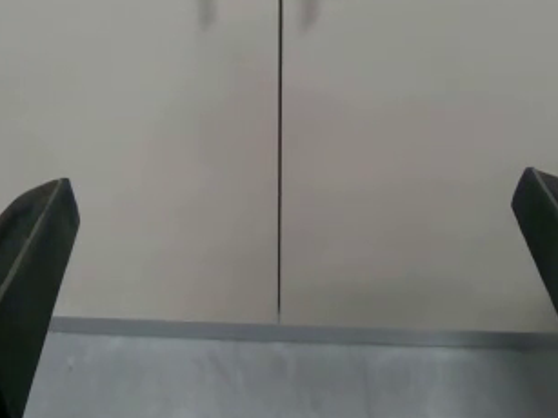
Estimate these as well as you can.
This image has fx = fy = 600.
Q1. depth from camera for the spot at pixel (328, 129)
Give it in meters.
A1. ~0.53 meters.

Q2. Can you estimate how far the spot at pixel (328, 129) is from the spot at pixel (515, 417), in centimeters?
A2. ~47 centimeters.

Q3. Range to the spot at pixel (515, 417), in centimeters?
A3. ~76 centimeters.

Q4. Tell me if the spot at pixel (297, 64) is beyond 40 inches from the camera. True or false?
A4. False.

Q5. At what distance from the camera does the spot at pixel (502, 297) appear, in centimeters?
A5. ~68 centimeters.

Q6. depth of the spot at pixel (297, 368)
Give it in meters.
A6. ~0.80 meters.

